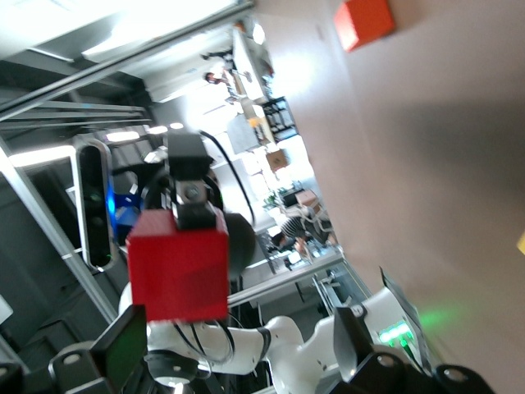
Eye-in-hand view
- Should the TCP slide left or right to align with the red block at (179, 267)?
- I'd say left.
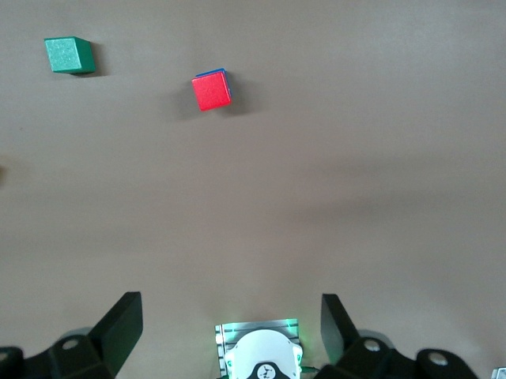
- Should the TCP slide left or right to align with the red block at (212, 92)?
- I'd say left.
